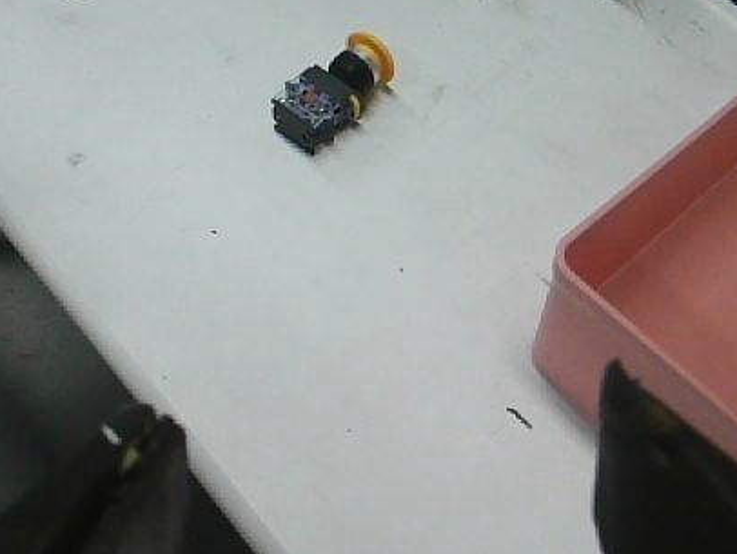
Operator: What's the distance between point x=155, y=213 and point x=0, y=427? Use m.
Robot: 0.868 m
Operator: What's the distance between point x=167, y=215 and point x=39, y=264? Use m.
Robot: 0.072 m
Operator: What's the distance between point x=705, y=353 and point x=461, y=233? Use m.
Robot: 0.143 m
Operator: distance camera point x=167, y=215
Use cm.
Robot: 49.8 cm
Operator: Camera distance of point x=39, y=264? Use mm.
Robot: 481 mm
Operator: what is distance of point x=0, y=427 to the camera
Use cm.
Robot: 124.0 cm
